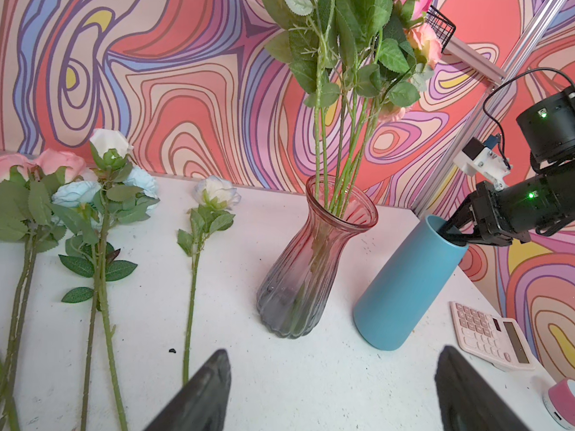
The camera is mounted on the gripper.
Let me know the depth of the leaf seen at (76, 264).
361 mm
Straight-line distance, gripper fingertips to the stem seen at (105, 224)?
448 mm
How far do the fingertips need to slide left or right to match up with the leaf seen at (76, 264)?
317 mm left
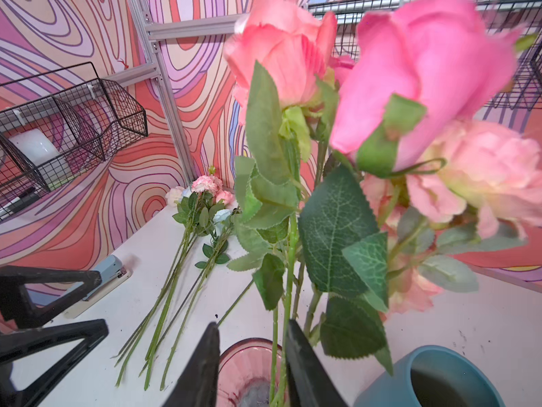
Let me know the depth of the stem seen at (224, 318).
485 mm
Straight-line distance, gripper fingertips to the vase seen at (436, 378)?
266 mm
How far do the fingertips need to slide left or right to match up with the stem seen at (224, 318)?
58 mm left
